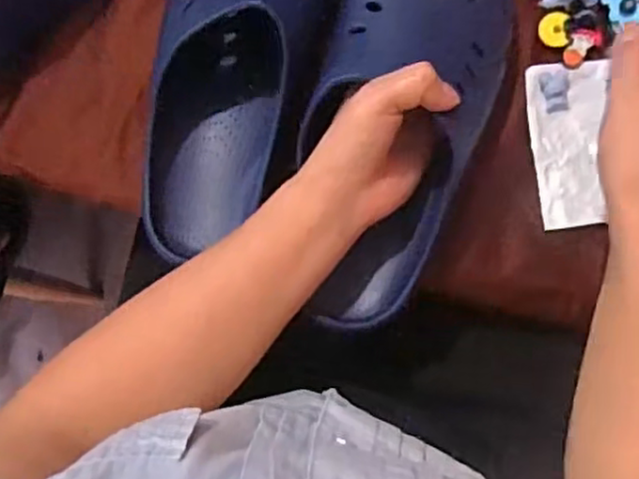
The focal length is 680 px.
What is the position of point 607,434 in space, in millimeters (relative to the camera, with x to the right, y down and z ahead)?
(170, 117, 416)

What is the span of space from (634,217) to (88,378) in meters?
0.320

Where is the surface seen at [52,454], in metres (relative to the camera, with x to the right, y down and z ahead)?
(-0.140, 0.112, 0.334)

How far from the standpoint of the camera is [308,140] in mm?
442

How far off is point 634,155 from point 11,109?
1.413ft

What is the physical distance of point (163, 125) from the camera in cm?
45.6

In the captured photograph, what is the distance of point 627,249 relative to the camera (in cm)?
40.9

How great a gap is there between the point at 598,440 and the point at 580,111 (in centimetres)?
22.7

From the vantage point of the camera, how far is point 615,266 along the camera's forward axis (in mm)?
420

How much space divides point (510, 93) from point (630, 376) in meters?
0.213

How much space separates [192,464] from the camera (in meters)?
0.290

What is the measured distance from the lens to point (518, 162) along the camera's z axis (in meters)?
0.498

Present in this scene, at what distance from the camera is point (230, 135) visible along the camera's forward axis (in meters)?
0.479

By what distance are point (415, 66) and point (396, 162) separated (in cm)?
6.3

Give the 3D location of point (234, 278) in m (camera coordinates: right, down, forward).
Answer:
(-0.052, 0.024, 0.399)

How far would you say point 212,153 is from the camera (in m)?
0.473

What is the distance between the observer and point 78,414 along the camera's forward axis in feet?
1.141
